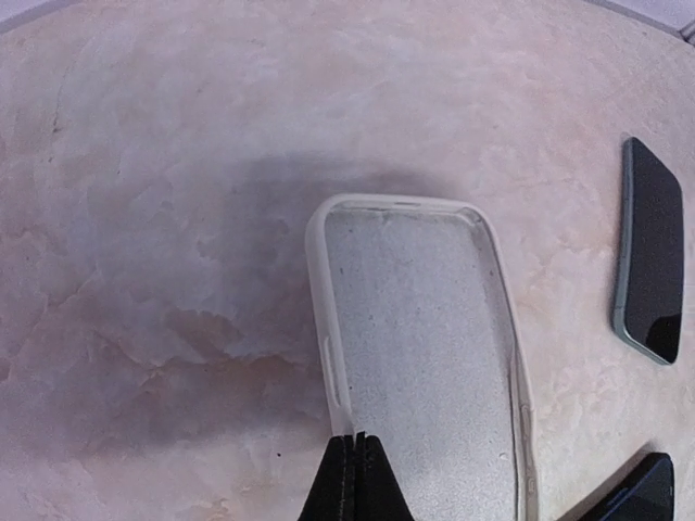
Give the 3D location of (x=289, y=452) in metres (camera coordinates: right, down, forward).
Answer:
(-0.022, 0.071, 0.130)

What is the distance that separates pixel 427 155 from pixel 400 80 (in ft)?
0.143

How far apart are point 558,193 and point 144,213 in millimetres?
201

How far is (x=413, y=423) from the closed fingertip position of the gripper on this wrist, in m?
0.029

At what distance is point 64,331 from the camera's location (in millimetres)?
120

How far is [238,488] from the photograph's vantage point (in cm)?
12.3

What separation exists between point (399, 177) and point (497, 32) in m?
0.141

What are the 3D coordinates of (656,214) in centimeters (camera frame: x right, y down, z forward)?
(20.2, -3.1, 19.5)

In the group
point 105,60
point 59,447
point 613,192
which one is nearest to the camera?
point 59,447

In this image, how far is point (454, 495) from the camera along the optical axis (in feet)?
0.360

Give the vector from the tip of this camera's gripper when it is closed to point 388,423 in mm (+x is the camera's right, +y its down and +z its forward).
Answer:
(11, 0, 18)

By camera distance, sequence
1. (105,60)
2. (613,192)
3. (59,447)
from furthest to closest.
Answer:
(613,192), (105,60), (59,447)

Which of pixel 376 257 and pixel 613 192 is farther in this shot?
pixel 613 192

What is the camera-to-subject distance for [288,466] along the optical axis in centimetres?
12.9

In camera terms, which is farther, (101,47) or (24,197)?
(101,47)

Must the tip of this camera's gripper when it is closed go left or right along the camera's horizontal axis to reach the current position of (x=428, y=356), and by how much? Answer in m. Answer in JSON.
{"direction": "right", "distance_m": 0.027}

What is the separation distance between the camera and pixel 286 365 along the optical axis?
0.137 m

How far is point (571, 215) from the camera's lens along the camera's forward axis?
184mm

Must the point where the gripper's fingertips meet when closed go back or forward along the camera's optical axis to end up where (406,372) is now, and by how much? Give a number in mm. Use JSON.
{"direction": "forward", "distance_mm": 31}

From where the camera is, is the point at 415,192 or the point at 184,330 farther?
the point at 415,192

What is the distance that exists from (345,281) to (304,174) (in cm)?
5.0

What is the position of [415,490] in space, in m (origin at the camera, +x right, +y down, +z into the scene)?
(0.021, 0.073, 0.107)

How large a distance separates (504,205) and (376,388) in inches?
4.31

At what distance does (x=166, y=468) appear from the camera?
11.9 centimetres

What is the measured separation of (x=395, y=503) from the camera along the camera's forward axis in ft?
0.205

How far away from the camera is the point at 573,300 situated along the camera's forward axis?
6.79 inches

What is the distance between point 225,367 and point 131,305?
43mm
